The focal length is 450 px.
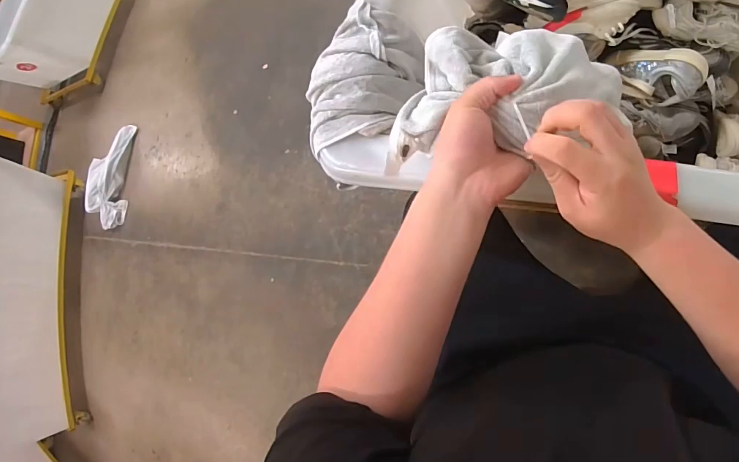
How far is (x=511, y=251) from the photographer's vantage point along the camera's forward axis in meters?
0.664

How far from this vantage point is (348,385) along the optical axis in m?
0.413

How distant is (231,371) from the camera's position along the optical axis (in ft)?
5.073

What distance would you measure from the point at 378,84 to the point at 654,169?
33.8 cm

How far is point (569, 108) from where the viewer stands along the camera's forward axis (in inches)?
11.77

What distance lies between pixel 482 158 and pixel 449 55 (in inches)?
4.16

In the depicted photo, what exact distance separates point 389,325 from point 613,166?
0.228m

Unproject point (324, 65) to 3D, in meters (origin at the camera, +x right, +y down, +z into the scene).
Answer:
(-0.068, -0.206, 0.545)

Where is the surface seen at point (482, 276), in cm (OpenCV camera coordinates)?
(16.5, 6.6, 63.6)

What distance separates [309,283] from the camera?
4.744 ft

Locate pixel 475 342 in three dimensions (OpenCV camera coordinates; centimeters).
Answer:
(12.9, 13.9, 53.3)

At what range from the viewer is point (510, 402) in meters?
0.345

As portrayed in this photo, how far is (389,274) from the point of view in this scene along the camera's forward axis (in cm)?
40.0

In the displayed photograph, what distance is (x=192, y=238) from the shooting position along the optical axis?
66.41 inches

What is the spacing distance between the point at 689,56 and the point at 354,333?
0.742 m

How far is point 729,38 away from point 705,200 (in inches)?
21.74

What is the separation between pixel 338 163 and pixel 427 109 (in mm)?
178

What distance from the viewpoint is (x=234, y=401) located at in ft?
5.059
